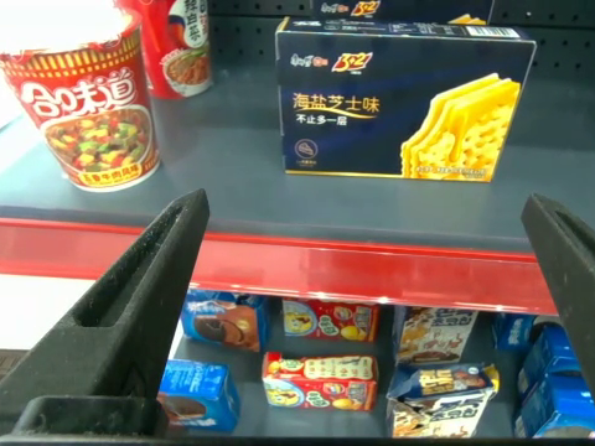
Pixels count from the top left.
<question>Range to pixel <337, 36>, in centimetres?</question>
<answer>23.3 centimetres</answer>
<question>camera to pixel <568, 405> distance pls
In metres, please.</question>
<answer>0.423 metres</answer>
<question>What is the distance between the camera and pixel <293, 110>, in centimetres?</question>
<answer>26.6 centimetres</answer>
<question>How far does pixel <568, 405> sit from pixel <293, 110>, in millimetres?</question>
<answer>444 millimetres</answer>
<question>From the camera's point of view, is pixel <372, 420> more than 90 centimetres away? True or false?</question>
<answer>false</answer>
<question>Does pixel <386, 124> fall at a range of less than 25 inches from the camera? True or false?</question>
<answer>true</answer>
